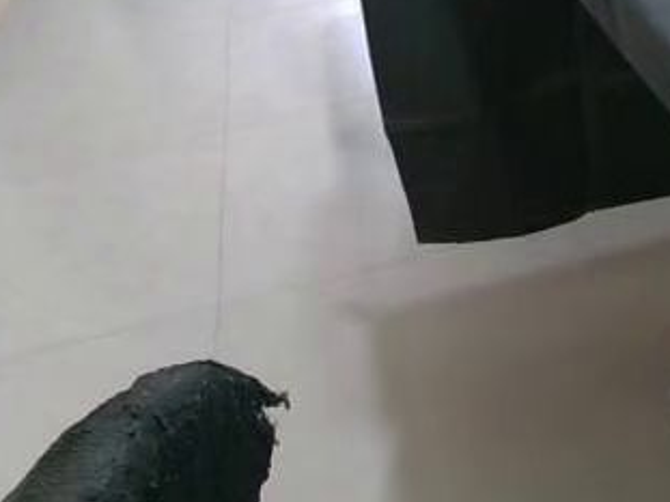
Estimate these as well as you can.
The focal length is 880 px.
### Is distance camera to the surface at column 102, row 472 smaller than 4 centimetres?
no

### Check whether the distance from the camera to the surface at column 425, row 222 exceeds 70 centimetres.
yes

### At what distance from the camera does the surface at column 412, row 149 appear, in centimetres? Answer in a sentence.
The surface at column 412, row 149 appears at a camera distance of 94.8 centimetres.

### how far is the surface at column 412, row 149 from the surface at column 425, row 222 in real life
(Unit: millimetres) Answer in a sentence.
The Euclidean distance from the surface at column 425, row 222 to the surface at column 412, row 149 measures 107 millimetres.

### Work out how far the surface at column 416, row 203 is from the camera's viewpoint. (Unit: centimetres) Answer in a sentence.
The range from the camera to the surface at column 416, row 203 is 100.4 centimetres.

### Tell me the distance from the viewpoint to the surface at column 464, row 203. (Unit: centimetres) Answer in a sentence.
The estimated depth of the surface at column 464, row 203 from the camera is 97.7 centimetres.

